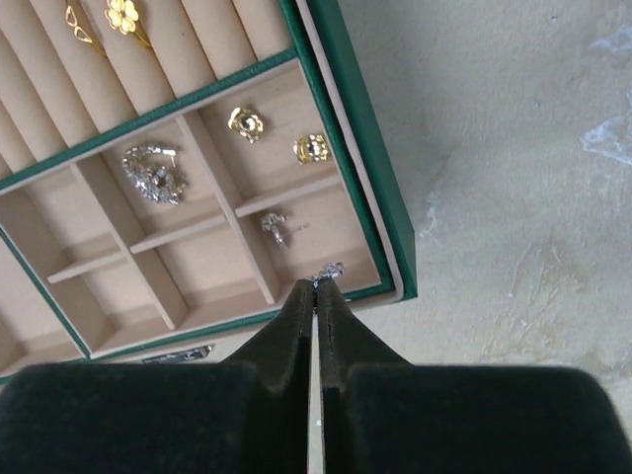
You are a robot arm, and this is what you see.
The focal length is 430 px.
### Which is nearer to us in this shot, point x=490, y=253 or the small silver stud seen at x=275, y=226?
the small silver stud seen at x=275, y=226

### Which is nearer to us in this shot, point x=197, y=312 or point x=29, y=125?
point x=29, y=125

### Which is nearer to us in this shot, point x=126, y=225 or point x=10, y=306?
point x=126, y=225

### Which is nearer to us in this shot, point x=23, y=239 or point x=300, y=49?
point x=300, y=49

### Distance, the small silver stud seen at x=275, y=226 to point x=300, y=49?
2.7 inches

